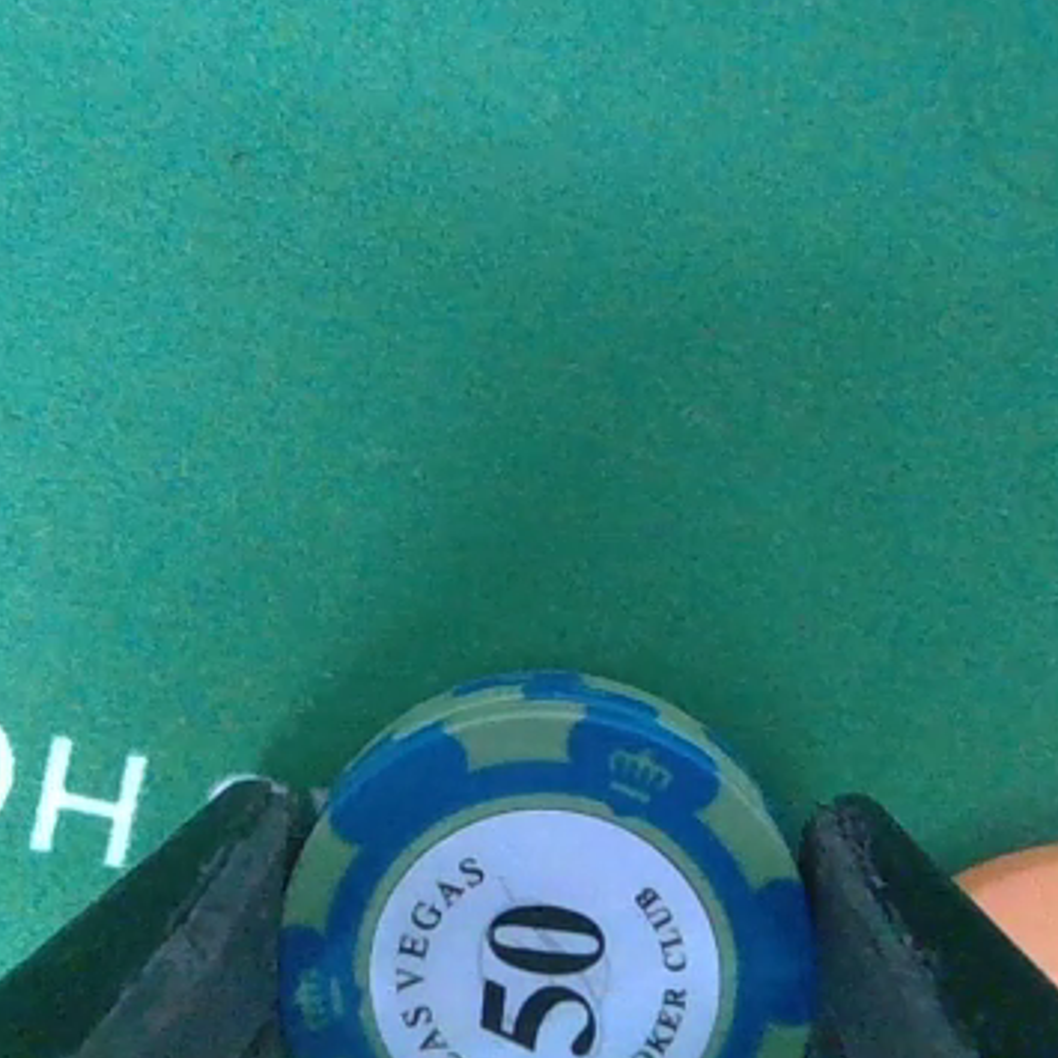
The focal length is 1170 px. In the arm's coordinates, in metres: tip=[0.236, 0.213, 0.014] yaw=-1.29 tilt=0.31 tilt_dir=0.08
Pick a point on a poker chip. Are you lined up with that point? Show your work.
Poker chip: at (546, 955)
Where the gripper would land: (556, 858)
Error right in the picture ≈ -0.001 m
Error up in the picture ≈ -0.001 m
Picture right, in the arm's axes = (cos(yaw), sin(yaw)) = (cos(-1.29), sin(-1.29)) = (0.277, -0.961)
Picture up, in the arm's axes = (-sin(yaw), cos(yaw)) = (0.961, 0.277)
Move = error right × picture right + error up × picture up = -0.001 × (0.277, -0.961) + (-0.001) × (0.961, 0.277) = (-0.001, 0.001) m
Target = tip + move = (0.236, 0.213) + (-0.001, 0.001) = (0.235, 0.214) m
Length of the move = √((-0.001)² + 0.001²) = 0.001 m
Lined up (within 0.02 m)? 0.001 < 0.02, so yes
